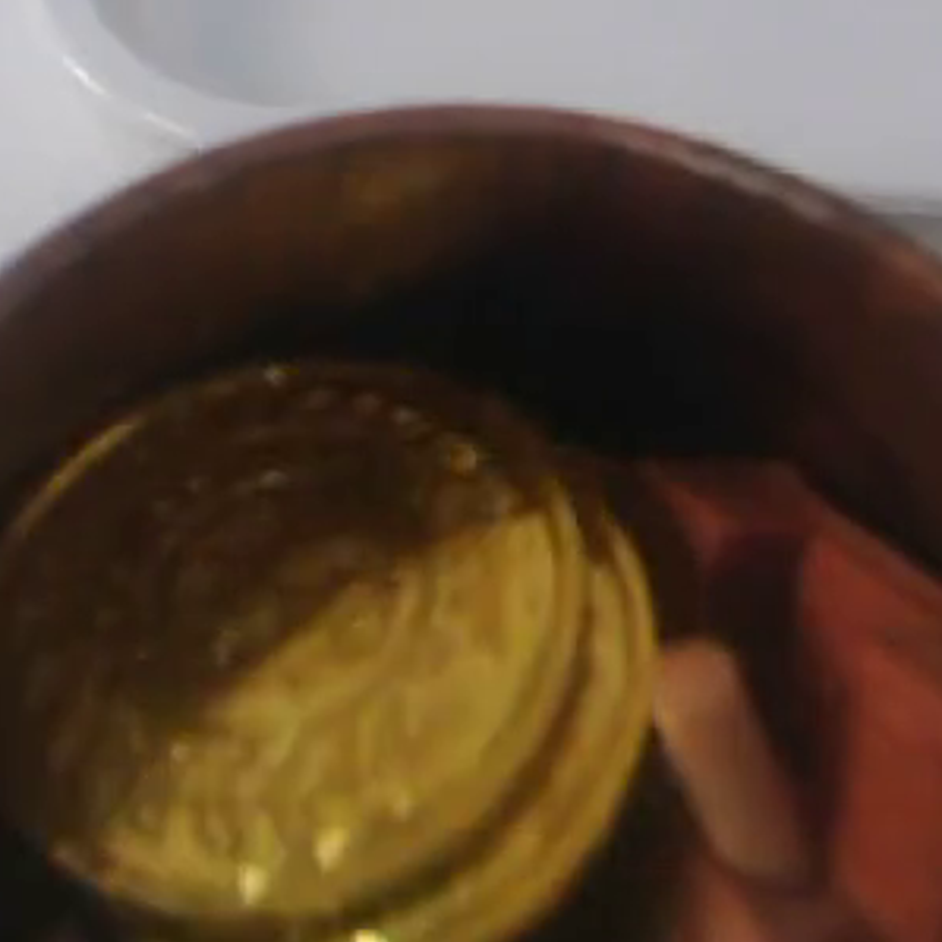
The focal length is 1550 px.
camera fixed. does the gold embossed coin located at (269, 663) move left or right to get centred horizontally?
Right.
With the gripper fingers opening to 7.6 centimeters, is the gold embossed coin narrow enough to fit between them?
Yes.
